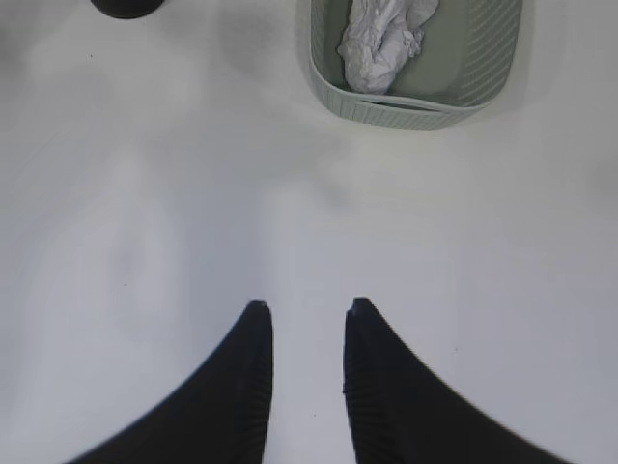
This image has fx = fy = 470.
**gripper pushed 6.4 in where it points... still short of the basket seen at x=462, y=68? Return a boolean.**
true

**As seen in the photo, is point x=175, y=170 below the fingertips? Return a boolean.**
false

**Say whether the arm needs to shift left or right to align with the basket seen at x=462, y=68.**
right

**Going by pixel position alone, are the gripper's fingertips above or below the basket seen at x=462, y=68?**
below

